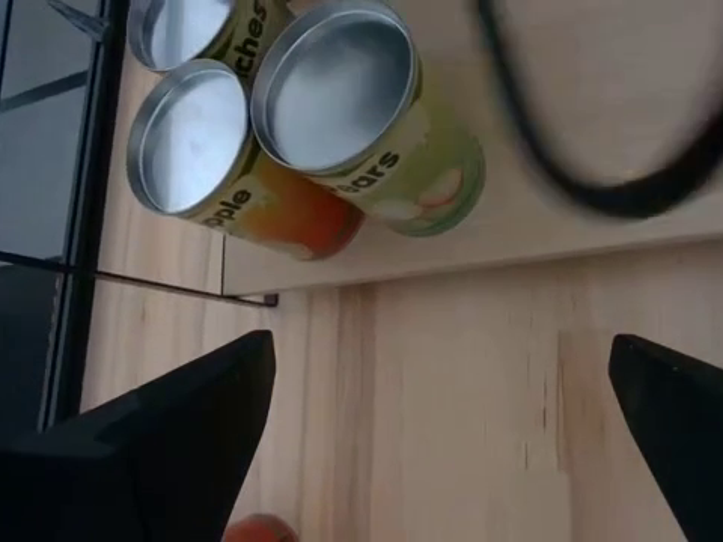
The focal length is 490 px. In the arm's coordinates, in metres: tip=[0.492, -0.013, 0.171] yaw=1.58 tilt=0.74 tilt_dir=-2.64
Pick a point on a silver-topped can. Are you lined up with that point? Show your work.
Silver-topped can: at (223, 30)
Where the gripper would land, going straight down: (559, 395)
Gap right in the picture ≈ -0.106 m
Gap up in the picture ≈ 0.147 m
Picture right, in the arm's axes = (cos(yaw), sin(yaw)) = (cos(1.58), sin(1.58)) = (-0.009, 1.000)
Picture up, in the arm's axes = (-sin(yaw), cos(yaw)) = (-1.000, -0.009)
Move = gap right × picture right + gap up × picture up = -0.106 × (-0.009, 1.000) + 0.147 × (-1.000, -0.009) = (-0.146, -0.107) m
Target = tip + move = (0.492, -0.013) + (-0.146, -0.107) = (0.346, -0.120) m
Length of the move = √((-0.146)² + (-0.107)²) = 0.181 m
Lined up (within 0.02 m)? 0.181 ≥ 0.02, so no
